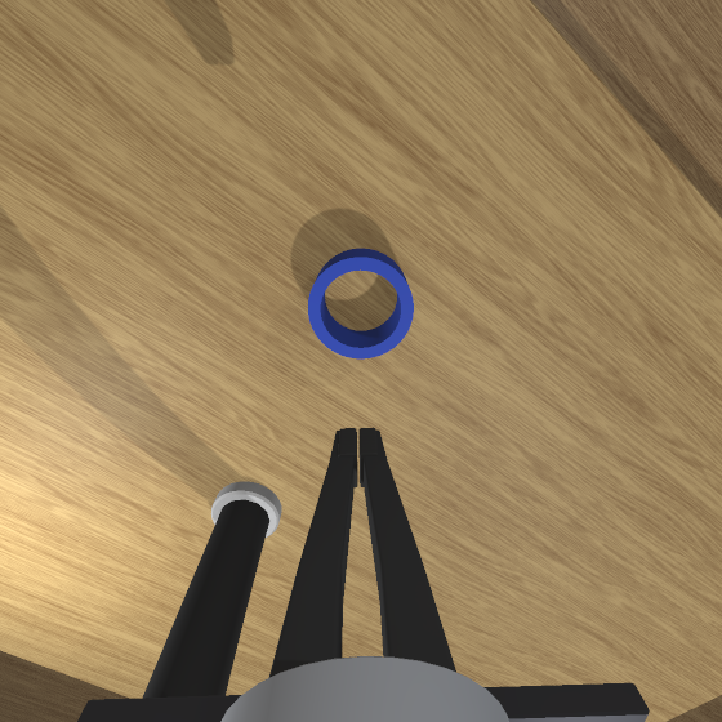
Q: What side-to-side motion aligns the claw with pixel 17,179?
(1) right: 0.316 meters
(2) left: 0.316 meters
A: (2)
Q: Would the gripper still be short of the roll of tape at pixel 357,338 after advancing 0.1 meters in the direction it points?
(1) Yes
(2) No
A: (1)
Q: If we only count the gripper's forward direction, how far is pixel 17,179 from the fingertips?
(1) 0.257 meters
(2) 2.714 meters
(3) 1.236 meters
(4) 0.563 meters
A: (1)
